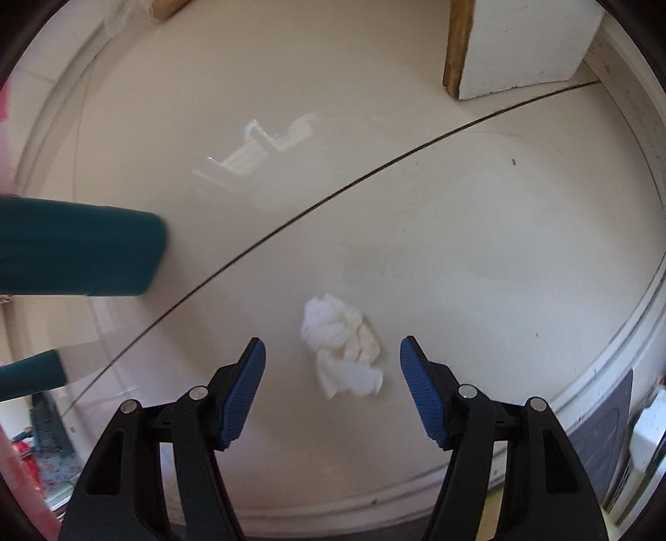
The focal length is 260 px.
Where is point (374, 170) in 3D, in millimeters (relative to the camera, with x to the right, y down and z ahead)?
(22, -58, 127)

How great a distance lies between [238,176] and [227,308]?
81 millimetres

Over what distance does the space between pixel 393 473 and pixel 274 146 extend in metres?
0.227

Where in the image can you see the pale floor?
(458, 229)

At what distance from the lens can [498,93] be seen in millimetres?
108

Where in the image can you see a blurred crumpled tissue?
(341, 350)

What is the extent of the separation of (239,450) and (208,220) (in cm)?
17.0

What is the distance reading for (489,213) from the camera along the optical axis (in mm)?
117

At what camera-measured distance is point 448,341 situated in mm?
126

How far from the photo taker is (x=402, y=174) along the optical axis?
0.124 m

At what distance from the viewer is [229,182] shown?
0.140 metres

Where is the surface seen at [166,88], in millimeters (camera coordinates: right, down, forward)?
(-154, -176, 148)

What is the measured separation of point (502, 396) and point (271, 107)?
0.766 ft

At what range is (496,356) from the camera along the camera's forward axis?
122 mm

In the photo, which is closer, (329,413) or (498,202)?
(498,202)

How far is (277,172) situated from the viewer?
135 mm

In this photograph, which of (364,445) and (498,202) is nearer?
(498,202)

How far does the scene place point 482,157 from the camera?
0.115m

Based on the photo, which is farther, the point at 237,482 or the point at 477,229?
the point at 237,482
